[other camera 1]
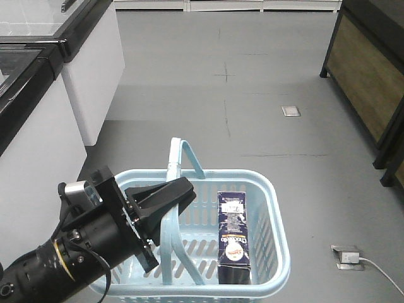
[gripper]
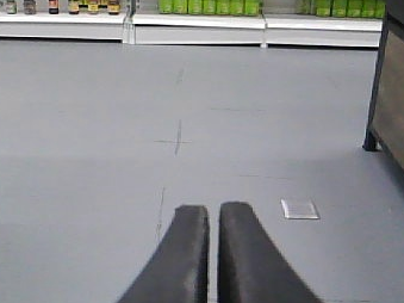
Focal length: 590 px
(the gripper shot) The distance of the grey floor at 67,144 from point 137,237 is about 0.76 m.
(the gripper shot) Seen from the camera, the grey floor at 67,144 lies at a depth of 2.49 m.
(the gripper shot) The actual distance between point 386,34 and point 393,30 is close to 0.08 m.
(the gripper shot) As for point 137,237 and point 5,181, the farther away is point 5,181.
